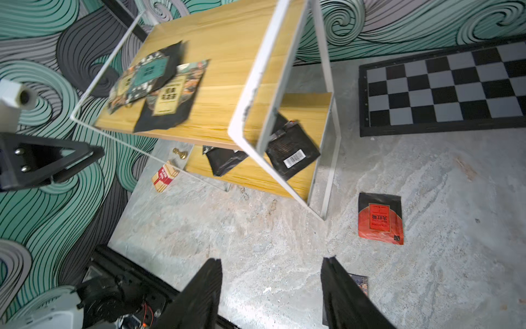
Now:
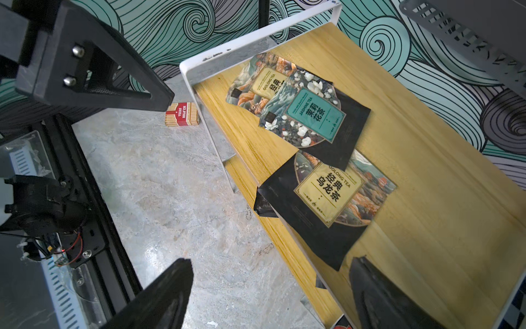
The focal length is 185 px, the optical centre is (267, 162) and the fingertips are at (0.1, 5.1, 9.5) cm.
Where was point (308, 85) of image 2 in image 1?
[143, 63]
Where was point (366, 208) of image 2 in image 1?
[192, 85]
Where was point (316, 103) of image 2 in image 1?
[149, 66]
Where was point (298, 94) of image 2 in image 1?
[138, 72]
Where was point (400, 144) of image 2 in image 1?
[209, 38]
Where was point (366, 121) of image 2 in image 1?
[185, 47]
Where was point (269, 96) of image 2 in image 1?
[126, 89]
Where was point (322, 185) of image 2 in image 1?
[165, 98]
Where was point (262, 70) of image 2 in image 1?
[120, 82]
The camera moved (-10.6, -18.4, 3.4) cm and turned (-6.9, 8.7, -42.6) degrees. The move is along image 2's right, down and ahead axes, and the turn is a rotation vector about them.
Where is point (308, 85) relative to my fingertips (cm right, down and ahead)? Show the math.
In image 1: (143, 63)
Lens distortion: small
Corrected for the turn = (143, 63) rotated by (6.9, -8.7, 42.6) degrees = (219, -60)
Disparity in y = -60 - 85 = -145 px
Pixels from centre = -60 - 162 = -222 px
Depth = (focal length * move down - pixels from centre * move ahead) / disparity = (185 * (-18.4) - (-222) * 3.4) / (-145) = (-3404 - (-754.8)) / (-145) = -2649.2 / (-145) = 18.3 cm
Right of the camera: about 4.1 cm
Down from the camera: about -7.0 cm
Offset = (right, down, depth) - fingertips = (4.1, -7.0, 18.3) - (0.1, 5.1, 9.5) = (4.0, -12.1, 8.8) cm
Would the fingertips close on that exact spot? no
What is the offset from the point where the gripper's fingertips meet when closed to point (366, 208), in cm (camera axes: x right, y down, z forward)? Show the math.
In image 1: (192, 85)
Lens distortion: small
Corrected for the turn = (192, 85) rotated by (6.9, -8.7, 42.6) degrees = (245, 8)
Disparity in y = 8 - 208 = -200 px
Pixels from centre = 8 - 162 = -154 px
Depth = (focal length * move down - pixels from centre * move ahead) / disparity = (185 * (-18.4) - (-154) * 3.4) / (-200) = (-3404 - (-523.6)) / (-200) = -2880.4 / (-200) = 14.4 cm
Right of the camera: about 7.7 cm
Down from the camera: about 3.4 cm
Offset = (right, down, depth) - fingertips = (7.7, 3.4, 14.4) - (0.1, 5.1, 9.5) = (7.6, -1.7, 4.9) cm
Would the fingertips close on that exact spot? no
